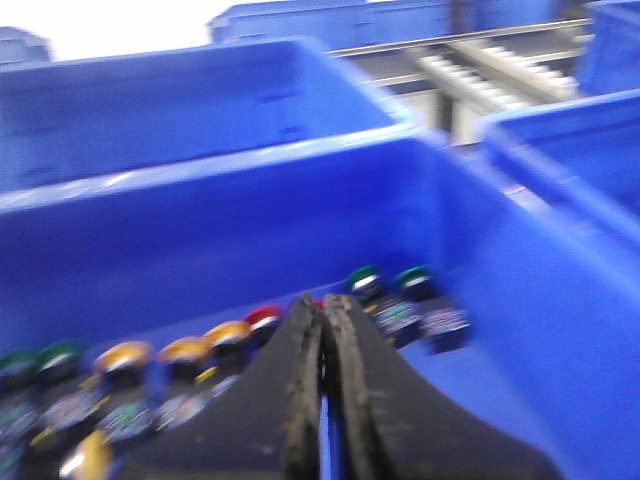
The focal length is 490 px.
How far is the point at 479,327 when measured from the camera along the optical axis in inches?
17.07

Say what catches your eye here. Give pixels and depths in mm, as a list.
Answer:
- box [201, 221]: 388 mm

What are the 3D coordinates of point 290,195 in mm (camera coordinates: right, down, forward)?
(-25, -20, 405)

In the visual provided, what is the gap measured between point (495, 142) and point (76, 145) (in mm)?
484

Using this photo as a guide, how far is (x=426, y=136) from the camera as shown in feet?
1.376

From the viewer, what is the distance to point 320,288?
0.475 m

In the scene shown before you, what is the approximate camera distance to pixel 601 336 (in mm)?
310

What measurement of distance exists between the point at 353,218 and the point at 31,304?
0.871ft

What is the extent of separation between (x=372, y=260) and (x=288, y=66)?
0.997 feet

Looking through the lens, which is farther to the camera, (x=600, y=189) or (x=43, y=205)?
(x=600, y=189)

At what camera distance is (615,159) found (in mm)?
539

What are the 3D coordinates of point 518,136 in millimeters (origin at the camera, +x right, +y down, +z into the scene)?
(192, -81, 481)

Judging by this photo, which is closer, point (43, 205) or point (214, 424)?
point (214, 424)

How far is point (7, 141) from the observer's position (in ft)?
1.900

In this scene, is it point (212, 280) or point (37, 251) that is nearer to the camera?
point (37, 251)

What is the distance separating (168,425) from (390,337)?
185mm

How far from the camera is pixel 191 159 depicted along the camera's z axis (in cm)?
66.5

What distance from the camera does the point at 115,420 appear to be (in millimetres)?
345
